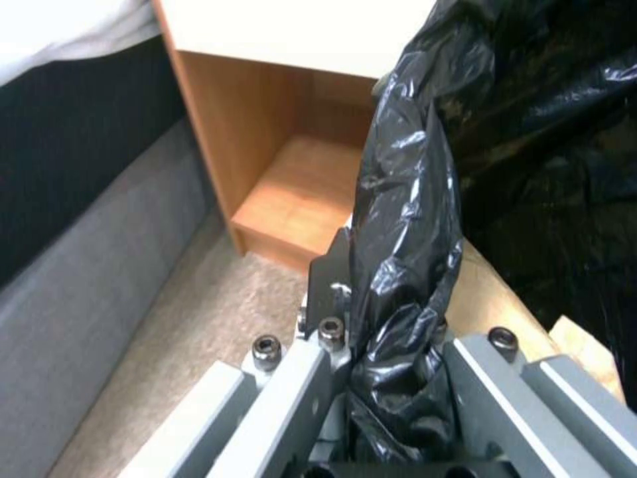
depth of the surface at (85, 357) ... 42 centimetres
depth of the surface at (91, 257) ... 40 centimetres
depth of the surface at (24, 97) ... 28 centimetres
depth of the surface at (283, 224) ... 50 centimetres
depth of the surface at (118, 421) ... 43 centimetres
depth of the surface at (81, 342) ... 41 centimetres
